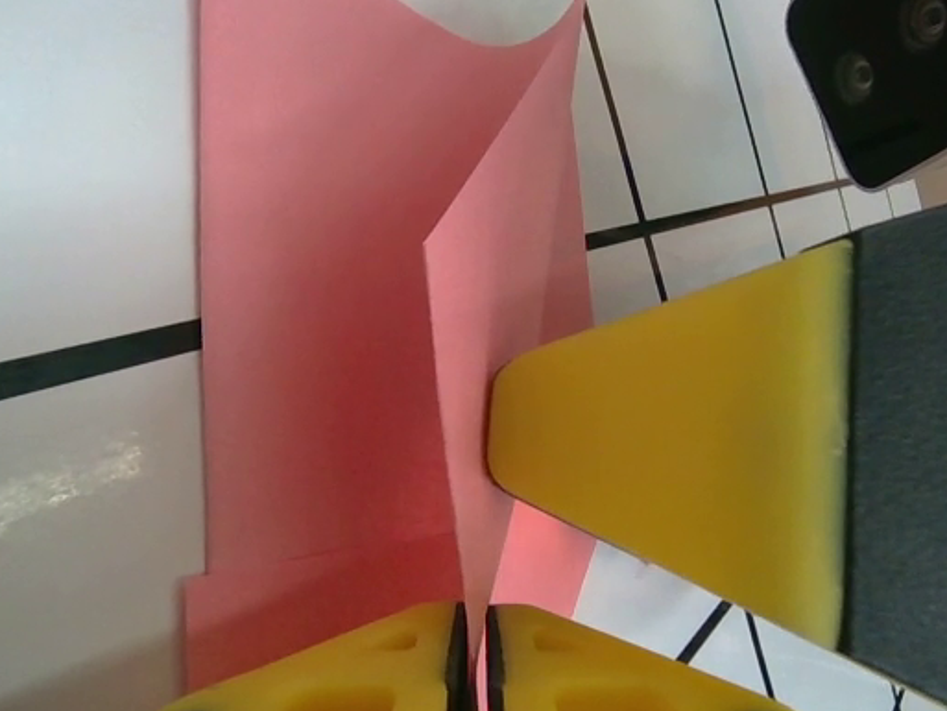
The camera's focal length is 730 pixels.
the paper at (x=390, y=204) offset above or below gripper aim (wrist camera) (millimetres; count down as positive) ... -42
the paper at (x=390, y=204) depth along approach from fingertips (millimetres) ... 57
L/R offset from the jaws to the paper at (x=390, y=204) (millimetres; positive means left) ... +15
